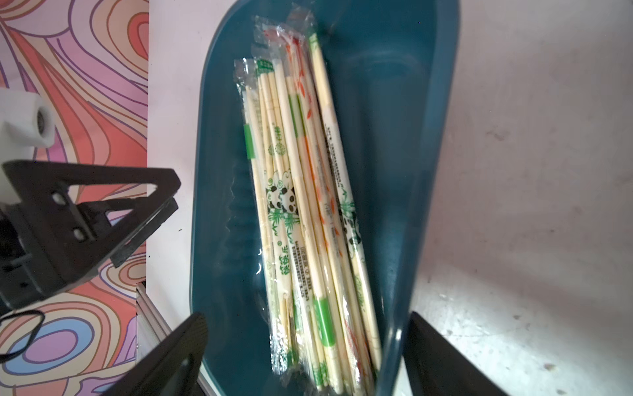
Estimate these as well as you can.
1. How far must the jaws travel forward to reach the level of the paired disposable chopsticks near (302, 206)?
6.7 centimeters
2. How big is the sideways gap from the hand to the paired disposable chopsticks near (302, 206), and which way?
0.4 centimeters to the left
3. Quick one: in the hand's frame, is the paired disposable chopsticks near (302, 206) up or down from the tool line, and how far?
1.7 centimeters up
